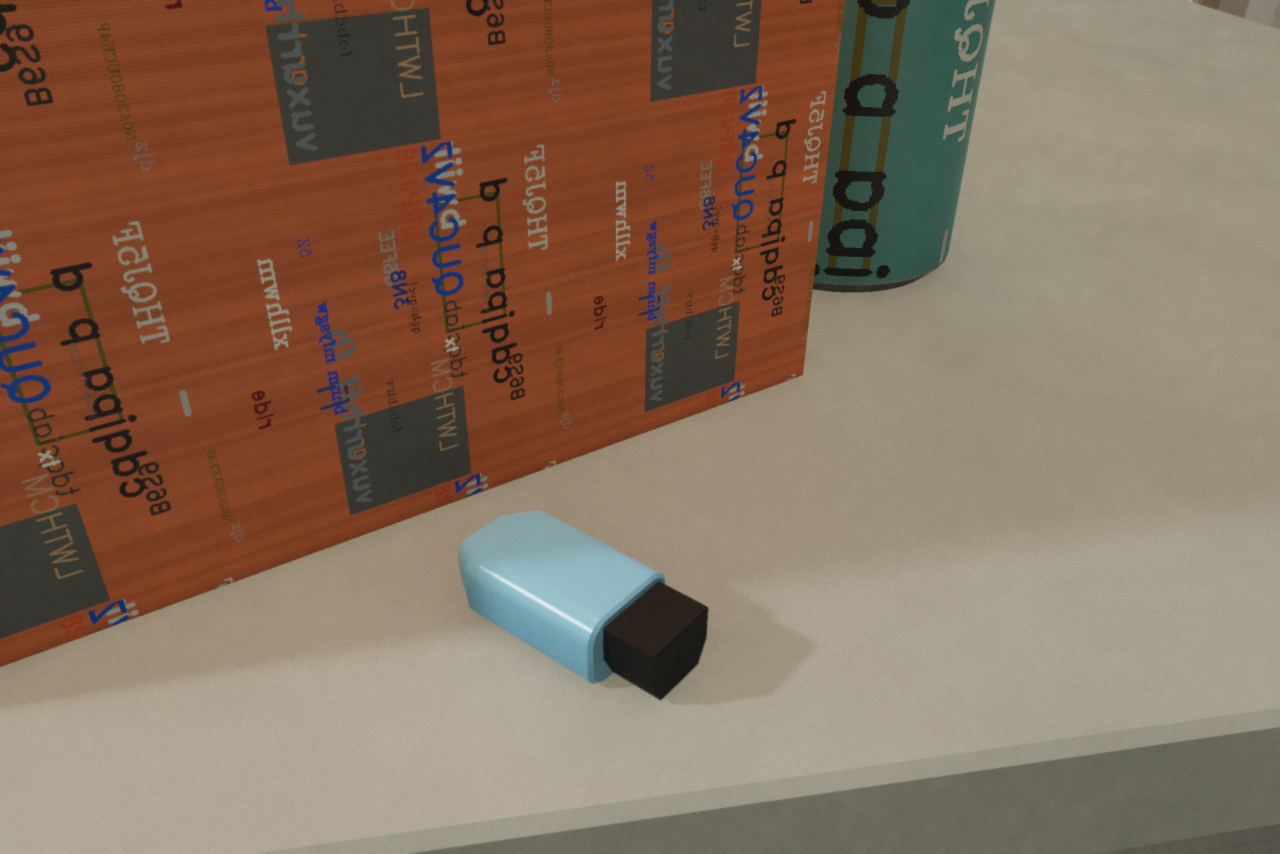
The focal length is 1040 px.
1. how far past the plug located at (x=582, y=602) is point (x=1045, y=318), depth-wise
11.6 cm.
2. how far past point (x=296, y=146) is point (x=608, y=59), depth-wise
2.4 cm.
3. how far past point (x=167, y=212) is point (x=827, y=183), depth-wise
12.1 cm.
